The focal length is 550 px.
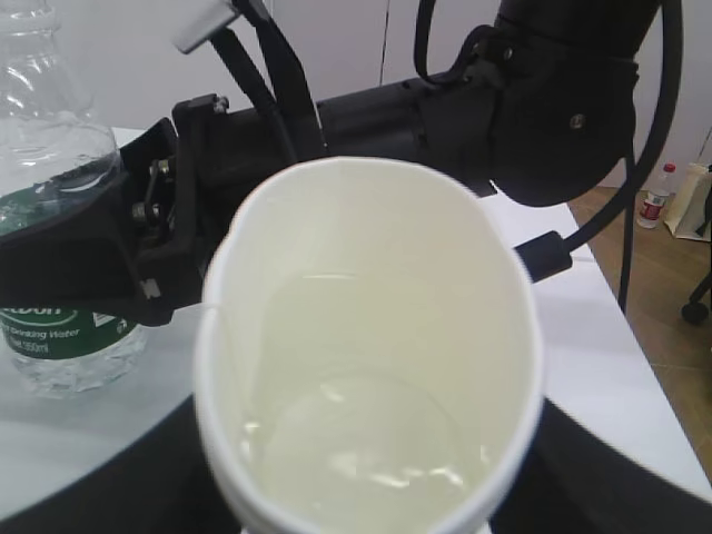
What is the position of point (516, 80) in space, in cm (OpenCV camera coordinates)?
(5.9, -6.2, 20.3)

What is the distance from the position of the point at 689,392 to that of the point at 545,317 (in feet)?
4.115

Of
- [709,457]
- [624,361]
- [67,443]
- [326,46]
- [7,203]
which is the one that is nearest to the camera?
[7,203]

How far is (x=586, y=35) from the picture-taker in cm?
19.1

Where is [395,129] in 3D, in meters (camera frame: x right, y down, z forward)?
(0.015, -0.046, 0.211)

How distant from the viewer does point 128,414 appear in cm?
25.0

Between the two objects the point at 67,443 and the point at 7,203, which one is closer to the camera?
the point at 7,203

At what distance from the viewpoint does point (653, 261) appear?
182.5 cm

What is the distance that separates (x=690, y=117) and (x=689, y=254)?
0.569m

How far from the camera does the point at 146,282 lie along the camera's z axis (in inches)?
7.45

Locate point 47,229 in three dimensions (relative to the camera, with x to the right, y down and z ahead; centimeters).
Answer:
(-9.8, -0.6, 17.4)

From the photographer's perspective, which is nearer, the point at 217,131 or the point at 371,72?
the point at 217,131

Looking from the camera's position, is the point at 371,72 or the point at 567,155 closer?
the point at 567,155

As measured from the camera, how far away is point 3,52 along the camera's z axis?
18.2 cm

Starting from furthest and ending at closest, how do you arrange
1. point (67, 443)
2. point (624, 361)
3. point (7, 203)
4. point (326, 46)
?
point (326, 46) → point (624, 361) → point (67, 443) → point (7, 203)

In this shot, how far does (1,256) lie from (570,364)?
0.870 feet

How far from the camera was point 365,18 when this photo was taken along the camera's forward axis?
1879 millimetres

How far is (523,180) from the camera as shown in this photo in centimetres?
21.9

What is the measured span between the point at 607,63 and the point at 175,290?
0.566 ft

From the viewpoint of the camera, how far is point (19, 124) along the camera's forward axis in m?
0.190

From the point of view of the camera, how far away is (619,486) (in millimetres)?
68

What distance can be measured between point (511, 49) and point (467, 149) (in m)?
0.039
